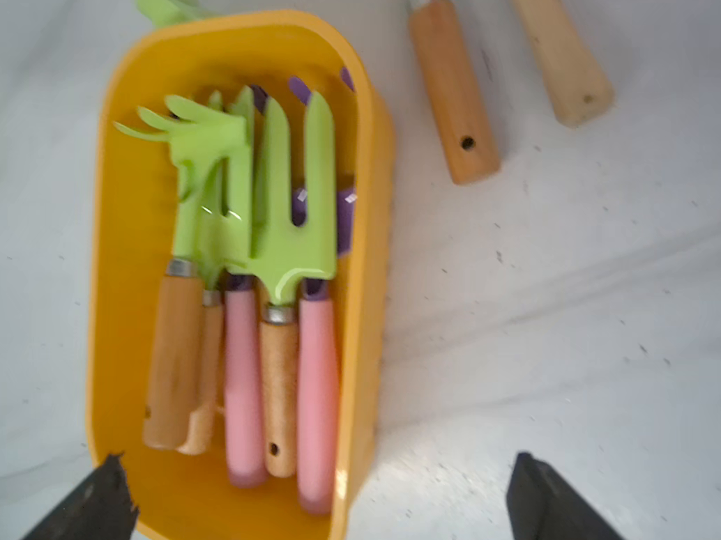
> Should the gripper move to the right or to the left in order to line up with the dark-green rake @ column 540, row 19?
right
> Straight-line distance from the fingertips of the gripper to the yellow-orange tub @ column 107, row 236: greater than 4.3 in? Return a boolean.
true
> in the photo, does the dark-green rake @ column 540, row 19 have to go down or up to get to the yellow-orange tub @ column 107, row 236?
down
